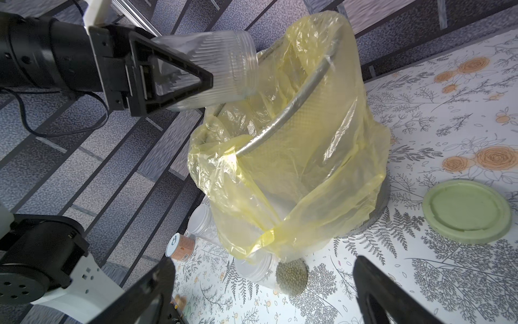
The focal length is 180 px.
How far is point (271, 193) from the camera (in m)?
0.188
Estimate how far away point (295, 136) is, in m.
0.161
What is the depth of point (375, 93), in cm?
46.9
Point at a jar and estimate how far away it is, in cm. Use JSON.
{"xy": [202, 228], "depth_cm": 33.7}
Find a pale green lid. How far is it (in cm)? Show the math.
Location: (466, 211)
Opposite edges: (465, 243), (469, 180)
Apparent span = sqrt((469 - 465)^2 + (243 - 180)^2) = 63 px
Real span ≈ 8.1 cm
Depth = focal length * real span / apparent span = 180 * 8.1 / 63 = 23.1 cm
